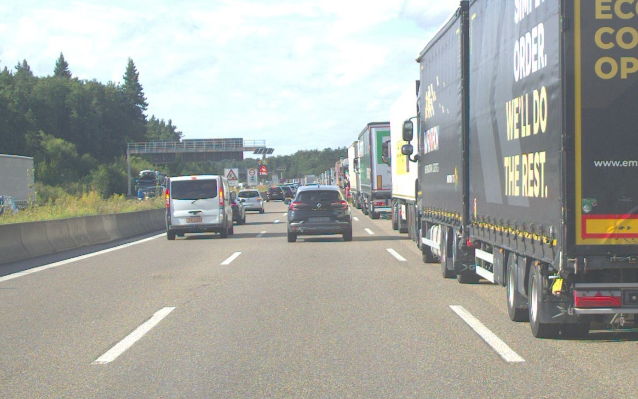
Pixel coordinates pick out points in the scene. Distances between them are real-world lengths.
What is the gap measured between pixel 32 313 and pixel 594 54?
8.99 m

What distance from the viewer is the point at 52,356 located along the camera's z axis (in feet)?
47.1

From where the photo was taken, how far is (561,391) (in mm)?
12027

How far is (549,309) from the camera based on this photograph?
1563cm

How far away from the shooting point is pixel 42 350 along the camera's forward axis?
586 inches

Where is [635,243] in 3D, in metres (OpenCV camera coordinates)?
(2.58, 0.36, 12.83)

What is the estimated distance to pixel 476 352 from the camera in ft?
47.4

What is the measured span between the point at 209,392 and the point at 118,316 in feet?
22.6

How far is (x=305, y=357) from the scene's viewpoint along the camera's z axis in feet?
46.4

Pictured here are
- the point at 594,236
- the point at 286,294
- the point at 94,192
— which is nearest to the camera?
the point at 594,236

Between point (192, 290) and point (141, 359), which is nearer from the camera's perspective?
point (141, 359)

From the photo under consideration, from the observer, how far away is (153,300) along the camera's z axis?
20.9 m

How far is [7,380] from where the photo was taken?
12608 millimetres

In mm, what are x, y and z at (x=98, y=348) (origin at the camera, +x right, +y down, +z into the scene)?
(-2100, 1405, 15029)

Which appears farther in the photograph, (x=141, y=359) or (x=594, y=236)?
(x=141, y=359)

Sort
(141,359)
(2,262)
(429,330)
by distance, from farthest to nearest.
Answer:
(2,262) → (429,330) → (141,359)

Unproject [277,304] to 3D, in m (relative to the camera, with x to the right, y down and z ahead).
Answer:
(-0.53, 1.33, 20.08)

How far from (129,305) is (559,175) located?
8.57 m

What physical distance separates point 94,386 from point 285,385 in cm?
147

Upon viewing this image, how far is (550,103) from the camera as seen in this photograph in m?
14.5

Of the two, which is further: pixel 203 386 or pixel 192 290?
pixel 192 290

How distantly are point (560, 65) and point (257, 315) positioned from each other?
6596 millimetres

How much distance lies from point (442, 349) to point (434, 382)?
8.34ft
